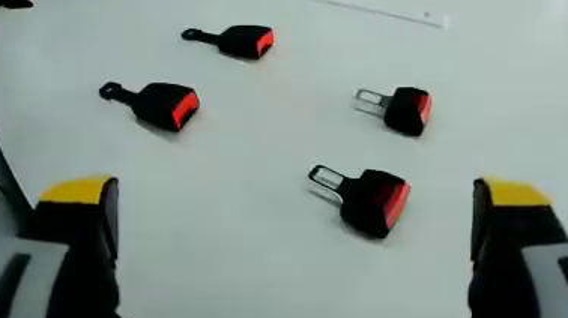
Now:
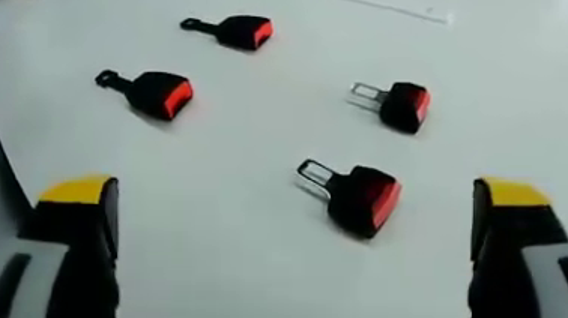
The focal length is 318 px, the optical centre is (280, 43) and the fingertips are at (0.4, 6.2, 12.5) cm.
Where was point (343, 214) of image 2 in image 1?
[355, 216]
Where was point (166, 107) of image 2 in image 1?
[173, 118]
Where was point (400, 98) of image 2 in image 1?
[404, 102]
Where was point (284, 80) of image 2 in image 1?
[288, 88]
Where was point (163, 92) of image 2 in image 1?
[169, 103]
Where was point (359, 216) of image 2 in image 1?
[372, 218]
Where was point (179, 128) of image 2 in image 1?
[187, 138]
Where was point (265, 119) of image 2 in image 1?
[272, 127]
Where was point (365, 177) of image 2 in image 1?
[376, 180]
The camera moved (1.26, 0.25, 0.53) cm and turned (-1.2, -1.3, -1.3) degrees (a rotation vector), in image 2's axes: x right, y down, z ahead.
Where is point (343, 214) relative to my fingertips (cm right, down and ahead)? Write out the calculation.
In image 1: (355, 216)
Lens distortion: too large to triangulate
Depth by eye ≈ 21.1 cm
Right of the camera ≈ 4.7 cm
Down from the camera ≈ 12.9 cm
From the fingertips = (right, down, depth) − fingertips = (4.7, 12.9, 21.1) − (0.4, 6.2, 12.5) = (4.3, 6.7, 8.6) cm
Between the fingers? no
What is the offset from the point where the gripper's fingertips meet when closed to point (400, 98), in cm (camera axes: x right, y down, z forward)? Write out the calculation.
In image 1: (404, 102)
Lens distortion: too large to triangulate
Depth by eye ≈ 30.4 cm
Right of the camera ≈ 12.2 cm
Down from the camera ≈ 5.5 cm
From the fingertips = (right, down, depth) − fingertips = (12.2, 5.5, 30.4) − (0.4, 6.2, 12.5) = (11.8, -0.7, 17.9) cm
Between the fingers? no
